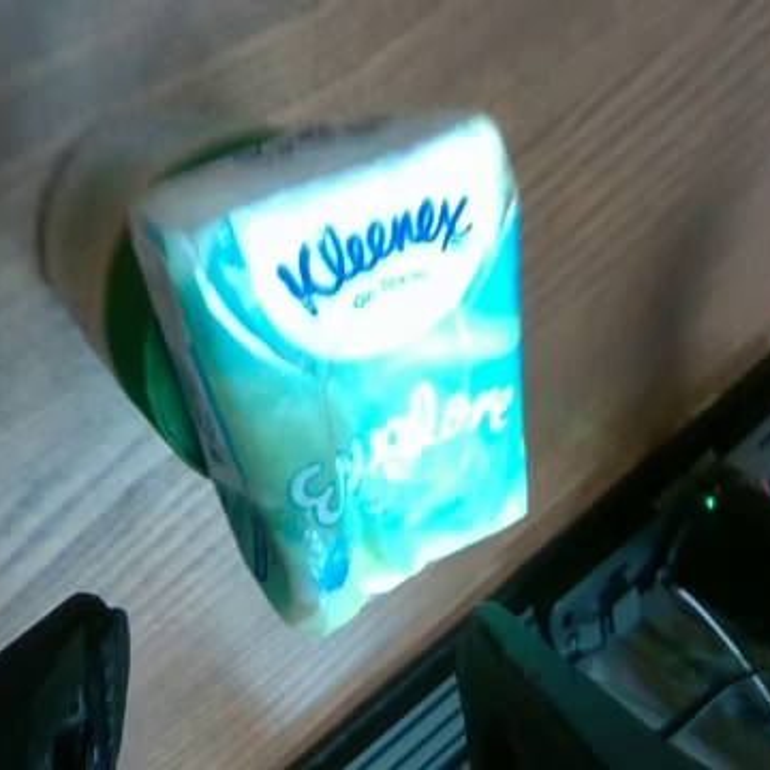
Determine the physical width of the soft teal plastic packet. -> 5.1 cm
